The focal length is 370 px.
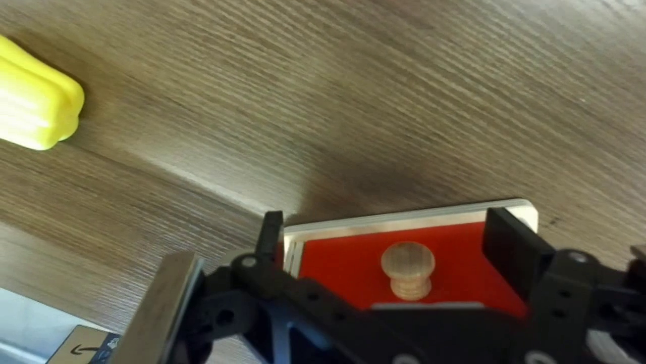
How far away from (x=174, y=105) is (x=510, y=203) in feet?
0.643

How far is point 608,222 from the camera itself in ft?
0.696

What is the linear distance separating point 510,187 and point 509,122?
3.9 cm

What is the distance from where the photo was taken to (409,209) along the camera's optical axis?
0.730 ft

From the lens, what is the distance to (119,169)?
0.230m

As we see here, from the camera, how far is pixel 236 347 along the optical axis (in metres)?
0.301

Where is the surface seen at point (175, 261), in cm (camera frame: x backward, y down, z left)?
(-11.0, 2.3, 4.4)

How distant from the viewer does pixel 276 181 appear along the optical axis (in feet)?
0.731

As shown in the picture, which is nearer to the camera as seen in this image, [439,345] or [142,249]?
[439,345]

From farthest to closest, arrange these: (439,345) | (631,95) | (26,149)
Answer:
(26,149) > (631,95) > (439,345)

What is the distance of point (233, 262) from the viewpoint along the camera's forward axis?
11.3 centimetres

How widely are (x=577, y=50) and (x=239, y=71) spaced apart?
0.163 m

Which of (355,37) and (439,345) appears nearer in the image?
(439,345)

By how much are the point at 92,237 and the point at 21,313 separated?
1375 mm

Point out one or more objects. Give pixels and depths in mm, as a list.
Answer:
- round wooden knob (408,265): 170 mm

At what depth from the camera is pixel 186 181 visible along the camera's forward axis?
0.229 m

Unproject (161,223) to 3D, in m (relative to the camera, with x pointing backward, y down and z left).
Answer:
(-0.247, 0.027, 0.108)

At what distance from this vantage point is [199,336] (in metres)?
0.111
